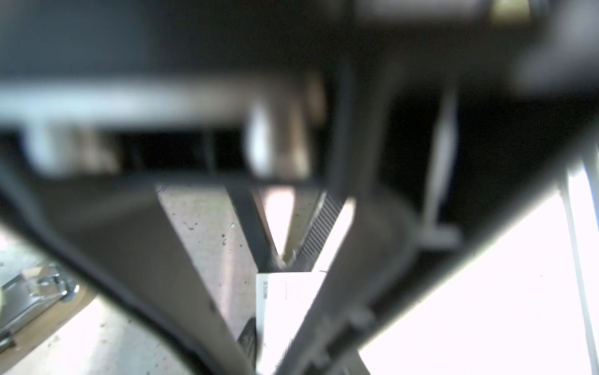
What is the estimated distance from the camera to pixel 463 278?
0.326ft

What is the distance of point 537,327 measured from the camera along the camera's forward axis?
9.5cm

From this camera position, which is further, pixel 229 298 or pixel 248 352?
pixel 229 298

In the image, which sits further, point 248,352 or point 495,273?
point 495,273

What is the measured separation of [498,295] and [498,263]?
14mm

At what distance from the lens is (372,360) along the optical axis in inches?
3.73

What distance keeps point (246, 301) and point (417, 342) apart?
0.081m

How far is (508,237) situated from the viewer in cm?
10.2

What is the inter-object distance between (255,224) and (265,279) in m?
0.025

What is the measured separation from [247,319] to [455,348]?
0.313 ft

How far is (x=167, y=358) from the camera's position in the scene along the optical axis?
0.320ft

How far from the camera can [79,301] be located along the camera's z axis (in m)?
0.100

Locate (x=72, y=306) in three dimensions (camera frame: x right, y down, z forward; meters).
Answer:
(-0.103, 0.045, 0.099)

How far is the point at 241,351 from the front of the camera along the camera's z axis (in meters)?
0.071

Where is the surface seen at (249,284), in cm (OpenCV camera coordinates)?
(-2.1, 3.6, 10.2)

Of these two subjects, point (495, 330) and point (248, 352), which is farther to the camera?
point (495, 330)

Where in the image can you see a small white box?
(281, 308)

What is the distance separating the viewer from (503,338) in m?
0.095
